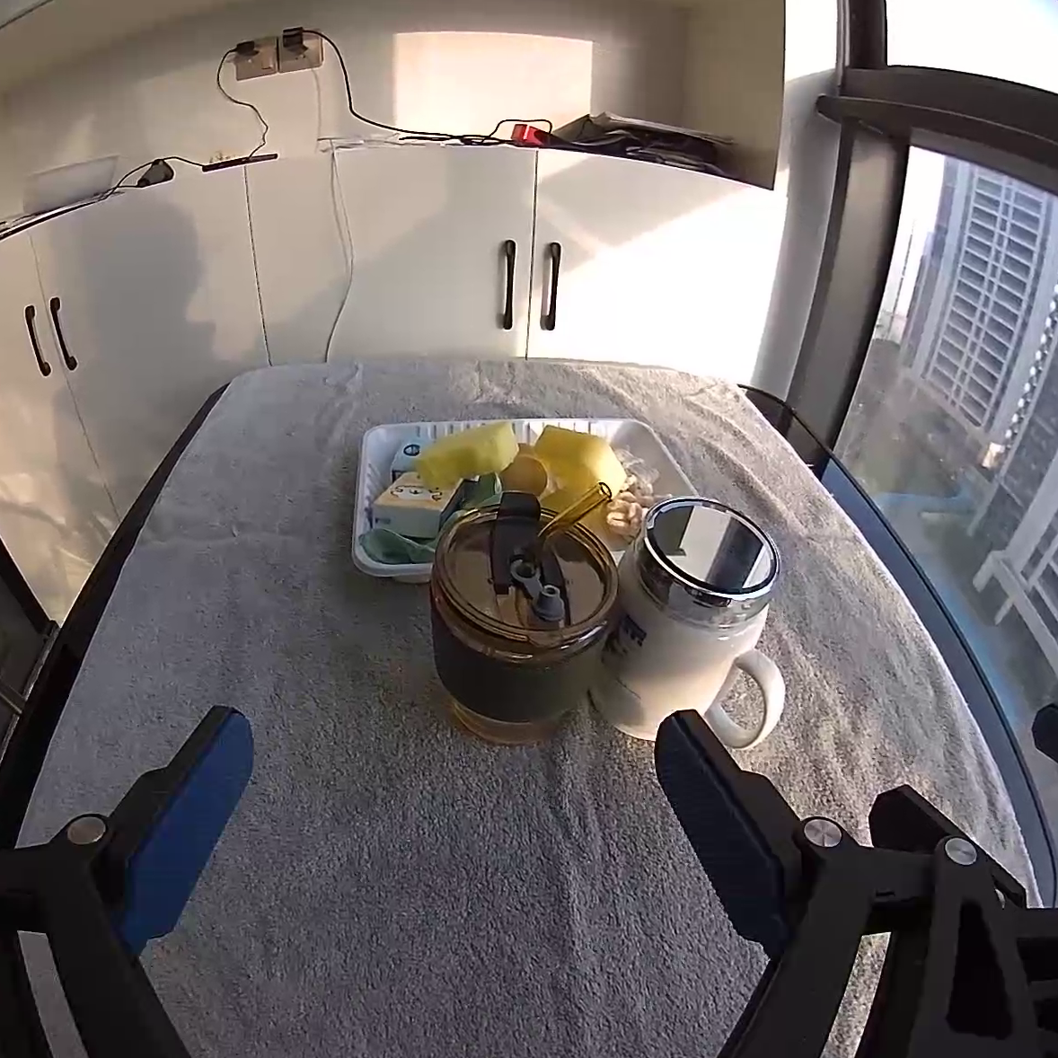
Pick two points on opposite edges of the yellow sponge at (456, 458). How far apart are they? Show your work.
Physical span ≈ 7.6 cm
Endpoints: (417, 472), (515, 439)
Span in the image = √((515 - 417)² + (472 - 439)²) = 103 px
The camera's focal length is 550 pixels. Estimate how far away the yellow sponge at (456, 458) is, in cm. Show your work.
Depth = focal length × physical span / span in the image = 550 × 7.6 / 103 = 40.6 cm
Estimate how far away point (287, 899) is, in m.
0.230
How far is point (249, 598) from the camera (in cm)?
37.7
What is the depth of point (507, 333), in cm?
73.2
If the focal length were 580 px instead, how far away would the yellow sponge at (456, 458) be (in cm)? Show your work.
Depth = focal length × physical span / span in the image = 580 × 7.6 / 103 = 42.8 cm
